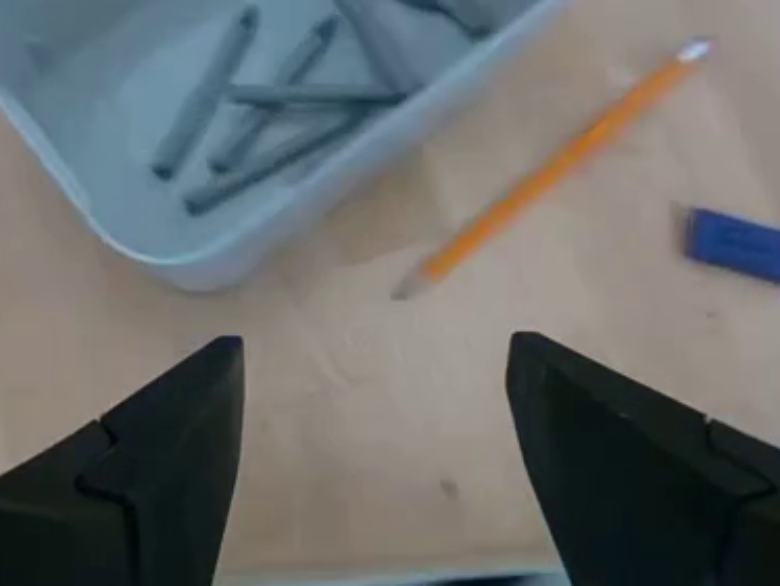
Taking x to grow rightward, would the offset dx = x_centre - x_object for the blue eraser be positive or negative?
Answer:
negative
When laying out callouts, which side of the blue eraser, left or right, is farther from the gripper?
Answer:
right
